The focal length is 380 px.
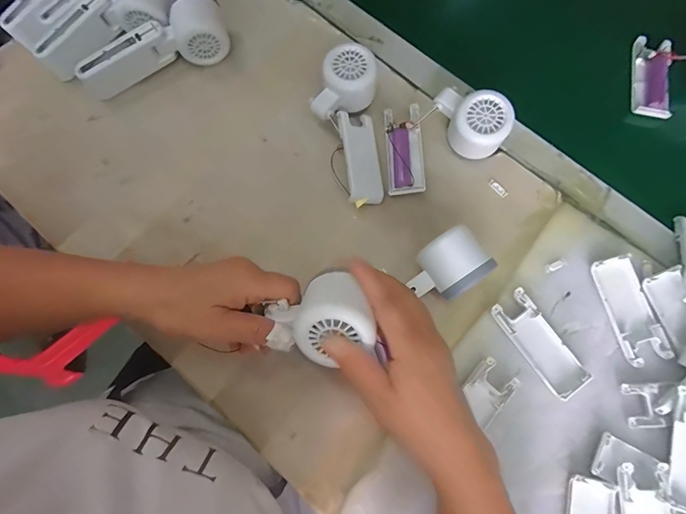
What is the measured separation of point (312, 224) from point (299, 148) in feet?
0.283

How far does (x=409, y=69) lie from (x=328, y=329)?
0.341 m

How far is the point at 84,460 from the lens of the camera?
0.217m

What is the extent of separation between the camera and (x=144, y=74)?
1.461 feet

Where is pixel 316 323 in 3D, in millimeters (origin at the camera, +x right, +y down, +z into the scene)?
(-18, 45, 261)

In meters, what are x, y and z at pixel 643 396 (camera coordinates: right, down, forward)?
(0.279, 0.129, 0.355)

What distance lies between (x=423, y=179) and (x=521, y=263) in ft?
0.438

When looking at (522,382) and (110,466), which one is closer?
(110,466)

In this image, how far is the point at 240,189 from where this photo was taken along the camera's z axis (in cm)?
42.6

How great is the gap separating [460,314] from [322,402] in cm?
15.9

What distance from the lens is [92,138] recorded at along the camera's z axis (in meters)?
0.431

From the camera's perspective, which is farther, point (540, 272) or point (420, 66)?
point (420, 66)

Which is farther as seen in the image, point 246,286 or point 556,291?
point 556,291

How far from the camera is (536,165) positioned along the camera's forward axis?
16.78 inches

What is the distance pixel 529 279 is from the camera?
391mm

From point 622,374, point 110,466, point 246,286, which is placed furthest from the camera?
point 622,374

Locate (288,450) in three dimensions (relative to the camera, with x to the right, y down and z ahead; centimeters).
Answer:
(-5.1, 18.1, 35.7)

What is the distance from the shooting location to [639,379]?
36.0 centimetres

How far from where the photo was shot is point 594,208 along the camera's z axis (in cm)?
41.1

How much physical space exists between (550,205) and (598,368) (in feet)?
0.557

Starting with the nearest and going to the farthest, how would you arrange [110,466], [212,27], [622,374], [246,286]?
[110,466] < [246,286] < [622,374] < [212,27]

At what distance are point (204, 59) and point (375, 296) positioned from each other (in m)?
0.361

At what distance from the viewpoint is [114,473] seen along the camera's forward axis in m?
0.218
